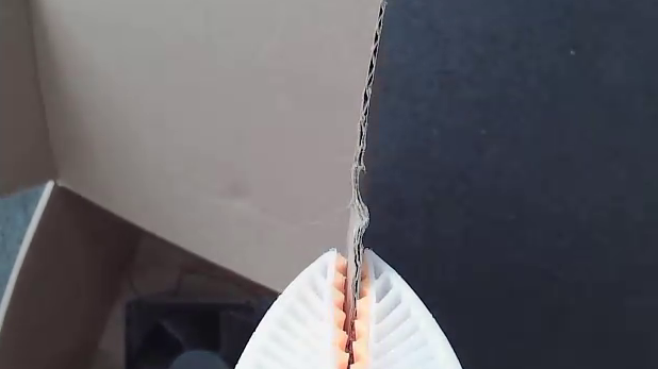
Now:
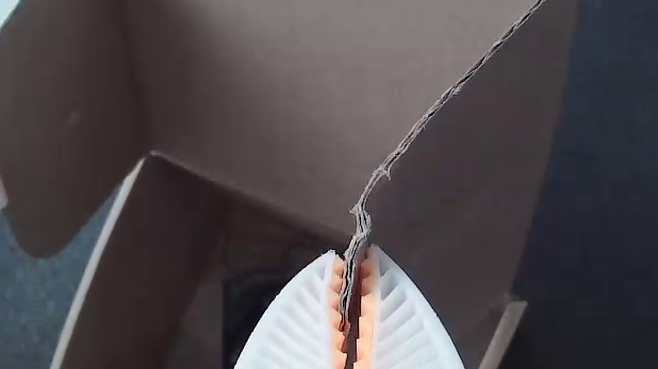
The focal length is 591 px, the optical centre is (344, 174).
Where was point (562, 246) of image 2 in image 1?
[436, 267]
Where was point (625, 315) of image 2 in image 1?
[507, 331]
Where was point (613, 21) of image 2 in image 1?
[491, 38]
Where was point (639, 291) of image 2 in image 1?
[521, 307]
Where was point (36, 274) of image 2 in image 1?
out of view
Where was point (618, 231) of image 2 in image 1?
[495, 248]
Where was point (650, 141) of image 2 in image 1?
[528, 156]
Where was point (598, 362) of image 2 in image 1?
out of view
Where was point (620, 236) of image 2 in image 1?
[497, 253]
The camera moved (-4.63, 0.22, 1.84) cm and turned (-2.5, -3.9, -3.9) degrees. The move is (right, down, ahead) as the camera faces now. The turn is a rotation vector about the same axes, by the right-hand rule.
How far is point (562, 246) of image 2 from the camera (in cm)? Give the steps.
Match in image 1: (436, 267)
Lens distortion: too large to triangulate
Depth: about 28.2 cm
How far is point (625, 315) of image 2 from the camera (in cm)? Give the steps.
Match in image 1: (507, 331)
Lens distortion: too large to triangulate
Depth: about 26.0 cm
